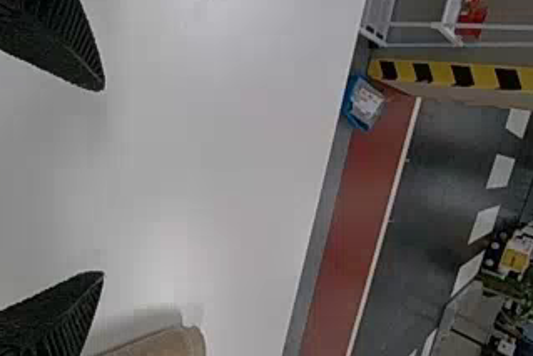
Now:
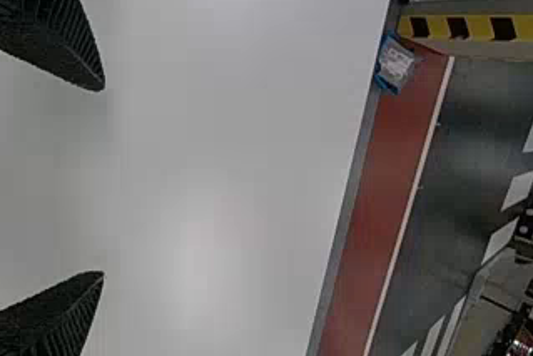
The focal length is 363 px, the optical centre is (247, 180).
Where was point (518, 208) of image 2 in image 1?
[484, 241]
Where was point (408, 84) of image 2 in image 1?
[378, 122]
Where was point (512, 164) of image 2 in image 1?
[477, 199]
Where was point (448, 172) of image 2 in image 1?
[417, 207]
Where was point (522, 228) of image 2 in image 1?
[488, 261]
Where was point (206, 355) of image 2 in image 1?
out of view
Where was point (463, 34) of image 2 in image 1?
[428, 78]
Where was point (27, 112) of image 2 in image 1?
[13, 157]
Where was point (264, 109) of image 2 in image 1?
[237, 153]
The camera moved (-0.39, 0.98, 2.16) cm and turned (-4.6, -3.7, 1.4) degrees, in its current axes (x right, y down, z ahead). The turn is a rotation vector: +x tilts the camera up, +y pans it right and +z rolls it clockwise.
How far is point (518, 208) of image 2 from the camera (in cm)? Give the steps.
Match in image 1: (484, 241)
Lens distortion: small
Corrected for the turn = (484, 241) rotated by (4.6, 3.7, -1.4) degrees = (518, 207)
Disparity in y = 207 − 208 = -1 px, too small to triangulate
Depth ≈ 650.3 cm
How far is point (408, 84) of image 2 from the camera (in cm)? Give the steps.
Match in image 1: (378, 122)
Lens distortion: small
Corrected for the turn = (378, 122) rotated by (4.6, 3.7, -1.4) degrees = (406, 86)
Disparity in x = 406 − 408 = -2 px, too small to triangulate
Depth ≈ 225.9 cm
